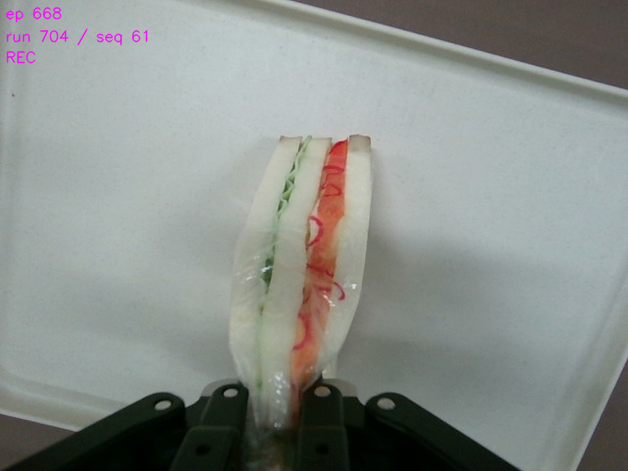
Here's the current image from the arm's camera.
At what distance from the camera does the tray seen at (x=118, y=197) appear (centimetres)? 21.6
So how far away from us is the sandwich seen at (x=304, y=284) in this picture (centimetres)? 13.5
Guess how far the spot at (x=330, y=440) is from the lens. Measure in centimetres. 8.9
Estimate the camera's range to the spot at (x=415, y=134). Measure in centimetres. 20.4
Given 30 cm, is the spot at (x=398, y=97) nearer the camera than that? Yes.
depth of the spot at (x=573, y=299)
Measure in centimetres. 21.7
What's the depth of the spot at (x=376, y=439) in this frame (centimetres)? 10.5
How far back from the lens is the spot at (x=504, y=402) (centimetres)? 23.1
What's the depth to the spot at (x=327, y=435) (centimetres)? 9.0
